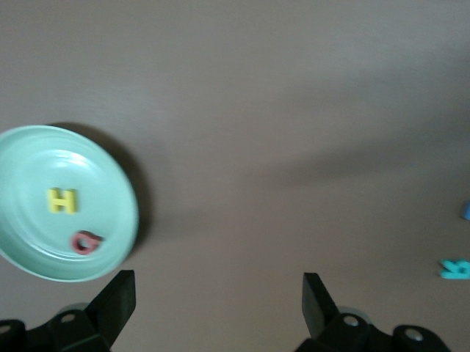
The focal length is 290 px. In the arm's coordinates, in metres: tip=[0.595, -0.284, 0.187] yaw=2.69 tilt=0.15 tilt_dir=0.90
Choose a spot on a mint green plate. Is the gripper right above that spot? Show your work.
Mint green plate: at (42, 158)
Spot straight below the gripper: (233, 193)
Gap right in the image ≈ -0.231 m
Gap up in the image ≈ 0.048 m
Image right, in the arm's axes = (cos(yaw), sin(yaw)) = (cos(2.69), sin(2.69)) = (-0.900, 0.436)
Image up, in the arm's axes = (-sin(yaw), cos(yaw)) = (-0.436, -0.900)
Move = gap right × image right + gap up × image up = -0.231 × (-0.900, 0.436) + 0.048 × (-0.436, -0.900) = (0.187, -0.144) m
New position = tip + move = (0.595, -0.284) + (0.187, -0.144) = (0.782, -0.428) m
Length of the move = √(0.187² + (-0.144)²) = 0.236 m
Lined up (within 0.02 m)? 0.236 ≥ 0.02, so no
